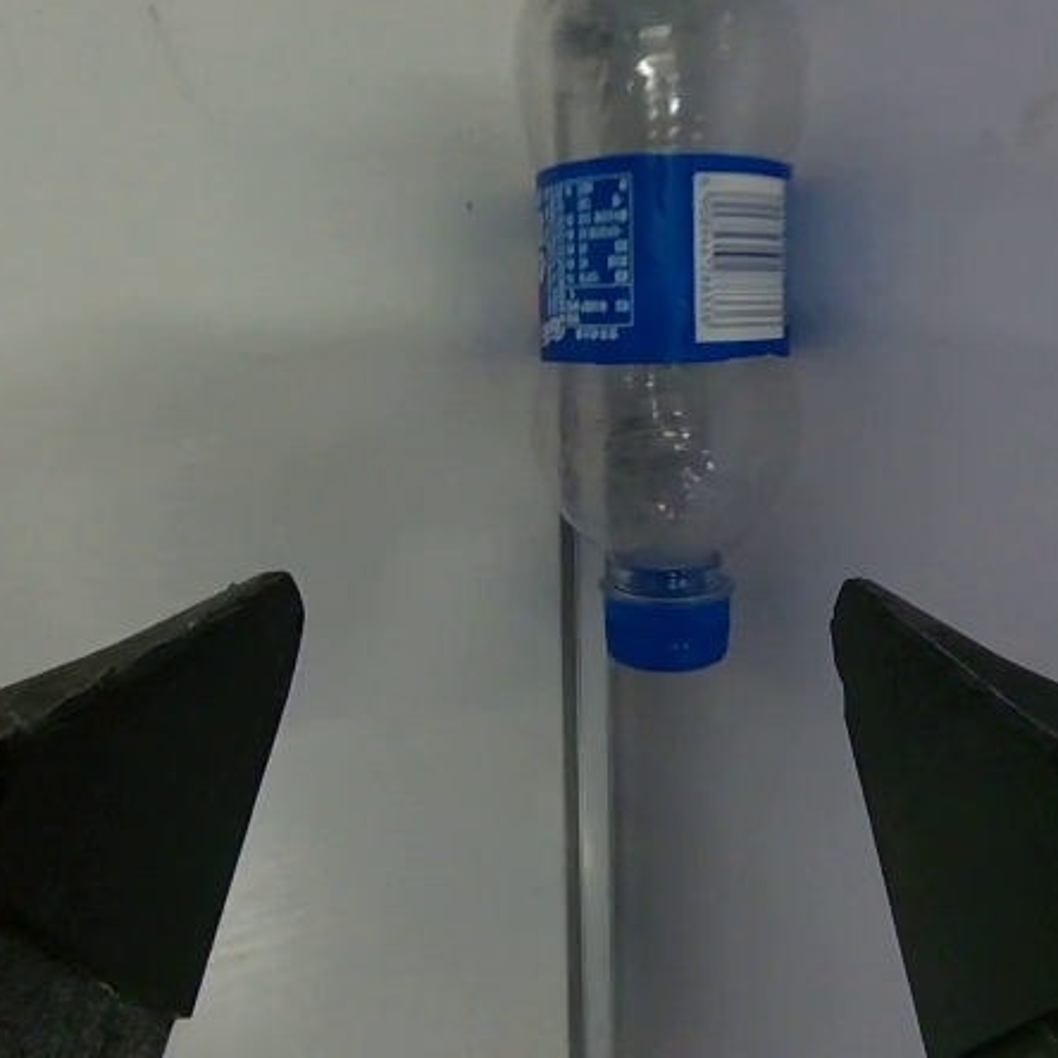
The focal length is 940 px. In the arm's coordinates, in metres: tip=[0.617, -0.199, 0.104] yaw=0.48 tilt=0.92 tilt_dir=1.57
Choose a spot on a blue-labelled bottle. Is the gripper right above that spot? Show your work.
Blue-labelled bottle: pixel (658, 55)
Spot straight below the gripper: (399, 537)
Offset right in the image ~ 0.036 m
Offset up in the image ~ 0.098 m
Image right, in the arm's axes = (cos(yaw), sin(yaw)) = (cos(0.48), sin(0.48)) = (0.887, 0.462)
Image up, in the arm's axes = (-sin(yaw), cos(yaw)) = (-0.462, 0.887)
Move = offset right * image right + offset up * image up = 0.036 * (0.887, 0.462) + 0.098 * (-0.462, 0.887) = (-0.013, 0.104) m
Target = tip + move = (0.617, -0.199) + (-0.013, 0.104) = (0.604, -0.095) m
Distance to move = sqrt((-0.013)**2 + 0.104**2) = 0.105 m
Lined up (within 0.02 m)? 0.105 >= 0.02, so no
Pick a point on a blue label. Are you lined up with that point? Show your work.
Blue label: pixel (663, 249)
Spot straight below the gripper: (399, 537)
Offset right in the image ~ 0.035 m
Offset up in the image ~ 0.061 m
Image right, in the arm's axes = (cos(yaw), sin(yaw)) = (cos(0.48), sin(0.48)) = (0.887, 0.462)
Image up, in the arm's axes = (-sin(yaw), cos(yaw)) = (-0.462, 0.887)
Move = offset right * image right + offset up * image up = 0.035 * (0.887, 0.462) + 0.061 * (-0.462, 0.887) = (0.003, 0.070) m
Target = tip + move = (0.617, -0.199) + (0.003, 0.070) = (0.620, -0.129) m
Distance to move = sqrt(0.003**2 + 0.070**2) = 0.070 m
Lined up (within 0.02 m)? 0.070 >= 0.02, so no
